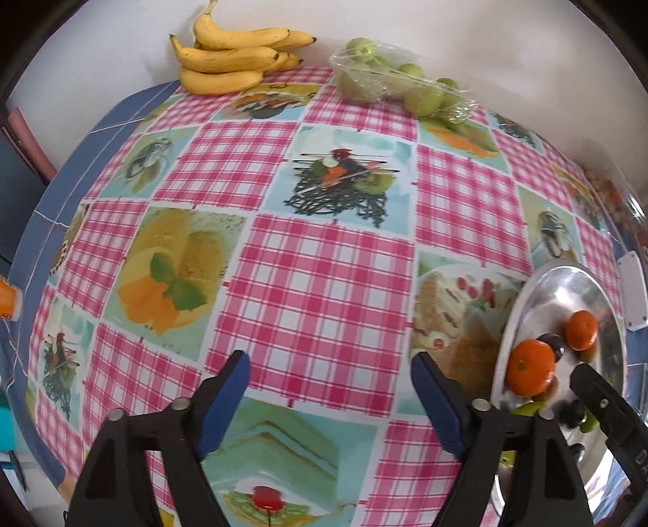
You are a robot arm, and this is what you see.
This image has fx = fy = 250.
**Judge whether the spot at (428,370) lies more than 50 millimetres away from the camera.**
Yes

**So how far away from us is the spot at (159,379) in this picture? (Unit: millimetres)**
The camera is 138 millimetres from the spot at (159,379).

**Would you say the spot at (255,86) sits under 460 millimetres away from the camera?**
Yes

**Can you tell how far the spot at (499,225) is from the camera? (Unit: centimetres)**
About 18.7 centimetres from the camera.

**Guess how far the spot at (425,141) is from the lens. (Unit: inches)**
About 8.6 inches from the camera.

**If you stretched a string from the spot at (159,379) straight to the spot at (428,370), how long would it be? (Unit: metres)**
Around 0.170 metres.

